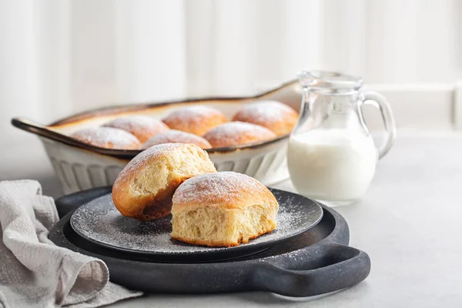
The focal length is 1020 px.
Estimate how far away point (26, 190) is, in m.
0.972
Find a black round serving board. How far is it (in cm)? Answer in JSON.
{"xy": [236, 272], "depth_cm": 78.2}
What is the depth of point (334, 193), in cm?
104.0
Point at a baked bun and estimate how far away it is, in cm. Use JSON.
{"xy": [157, 179], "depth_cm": 89.0}
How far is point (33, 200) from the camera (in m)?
0.954
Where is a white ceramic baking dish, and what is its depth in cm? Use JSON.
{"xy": [111, 163], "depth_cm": 104.1}
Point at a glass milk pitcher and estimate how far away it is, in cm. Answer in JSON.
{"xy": [335, 138], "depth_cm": 104.7}
